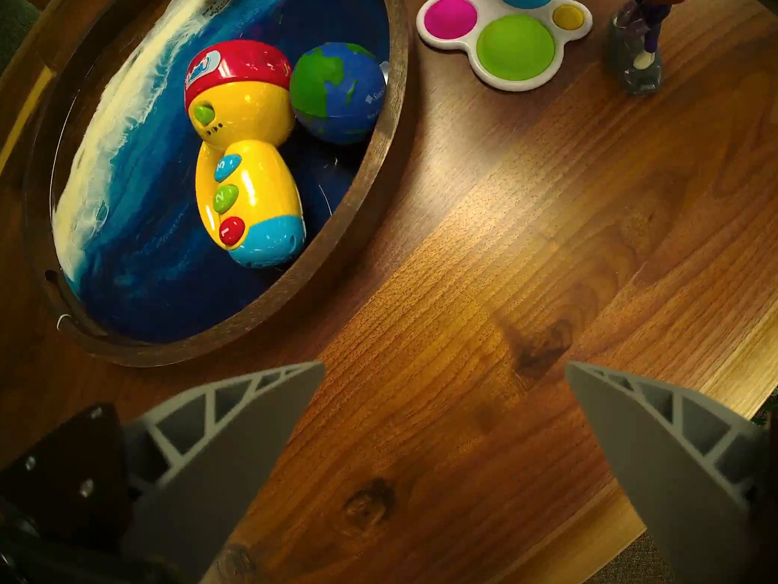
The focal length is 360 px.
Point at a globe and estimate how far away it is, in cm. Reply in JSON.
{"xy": [338, 91], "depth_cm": 20.9}
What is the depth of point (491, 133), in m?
0.27
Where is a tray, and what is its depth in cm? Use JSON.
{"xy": [380, 187], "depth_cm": 24.1}
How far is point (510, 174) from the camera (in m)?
0.26
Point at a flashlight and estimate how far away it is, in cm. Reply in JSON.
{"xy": [244, 155], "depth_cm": 22.0}
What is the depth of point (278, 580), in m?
0.25
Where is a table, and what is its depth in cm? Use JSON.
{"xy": [536, 259], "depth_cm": 25.5}
